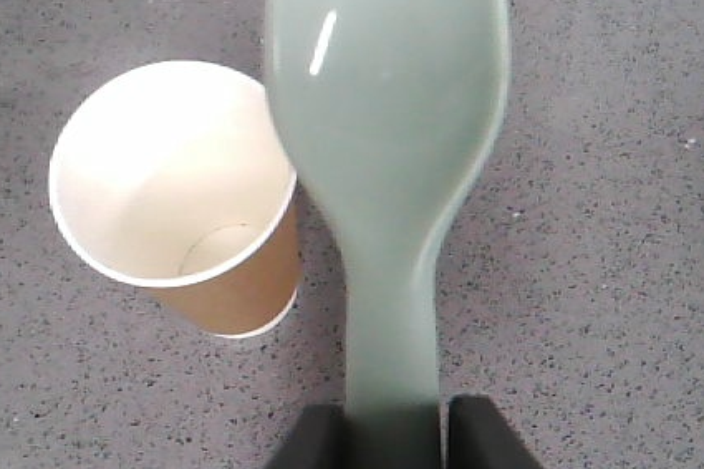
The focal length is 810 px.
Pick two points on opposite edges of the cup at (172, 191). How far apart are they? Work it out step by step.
Real span ≈ 9.6 cm
Opposite edges: (165, 61), (179, 311)
Apparent span = √((179 - 165)² + (311 - 61)²) = 250 px
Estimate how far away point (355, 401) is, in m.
0.119
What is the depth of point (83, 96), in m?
0.456
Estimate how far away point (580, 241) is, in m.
0.420
